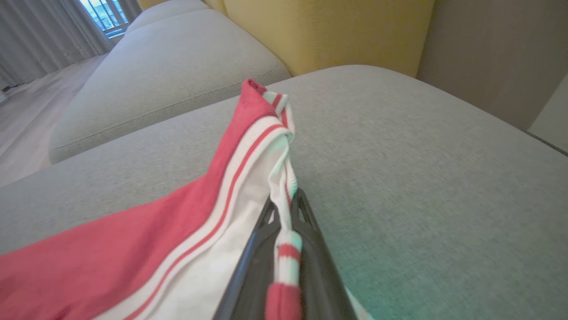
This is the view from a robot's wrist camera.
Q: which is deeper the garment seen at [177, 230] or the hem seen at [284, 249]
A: The garment.
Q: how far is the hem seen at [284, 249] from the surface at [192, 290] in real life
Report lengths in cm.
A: 7.4 cm.
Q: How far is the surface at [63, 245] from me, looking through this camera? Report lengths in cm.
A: 15.3 cm.
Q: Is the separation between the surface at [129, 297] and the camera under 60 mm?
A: No.
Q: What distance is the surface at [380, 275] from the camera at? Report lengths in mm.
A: 125 mm.
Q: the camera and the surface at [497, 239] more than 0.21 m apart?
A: No.
